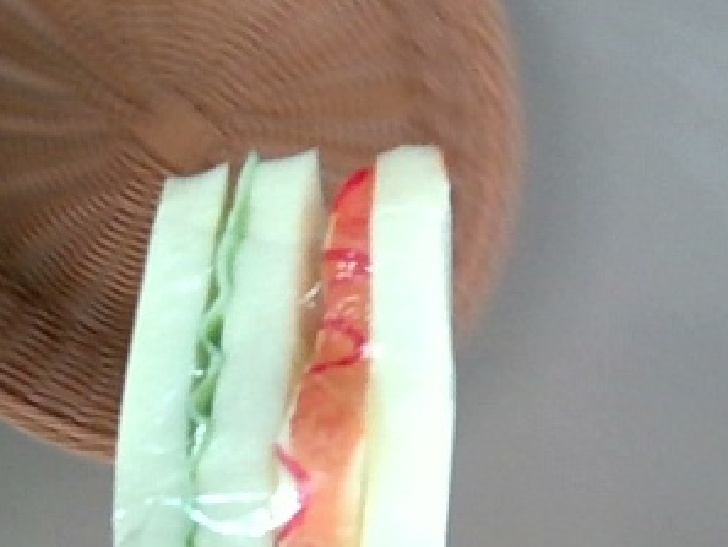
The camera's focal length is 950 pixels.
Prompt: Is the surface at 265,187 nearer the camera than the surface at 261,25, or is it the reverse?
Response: The surface at 265,187 is the nearer one.

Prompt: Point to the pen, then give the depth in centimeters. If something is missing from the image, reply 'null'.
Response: null

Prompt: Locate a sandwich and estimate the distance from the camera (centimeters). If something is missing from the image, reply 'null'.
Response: 285,518, 12 cm

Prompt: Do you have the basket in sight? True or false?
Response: True

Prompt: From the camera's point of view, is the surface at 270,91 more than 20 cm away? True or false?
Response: True

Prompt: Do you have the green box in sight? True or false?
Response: False

